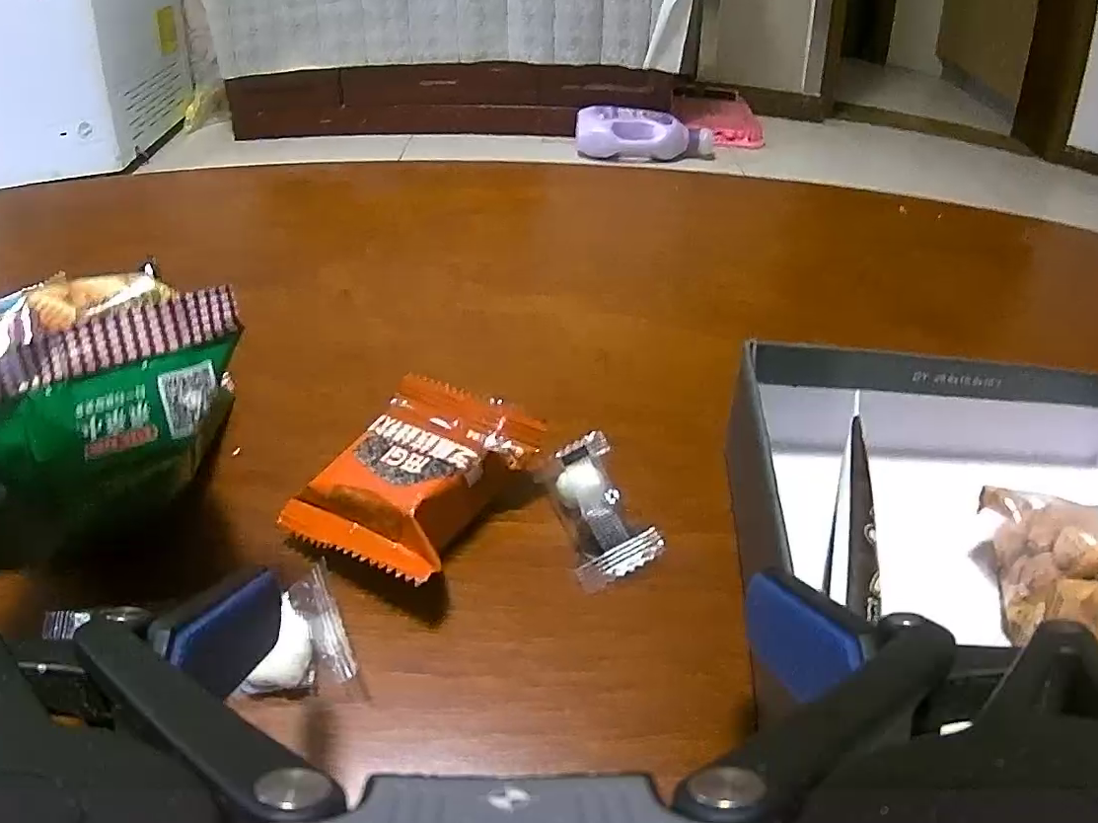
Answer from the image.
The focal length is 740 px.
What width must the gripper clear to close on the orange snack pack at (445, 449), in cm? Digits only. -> 5
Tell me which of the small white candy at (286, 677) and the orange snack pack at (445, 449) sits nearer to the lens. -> small white candy
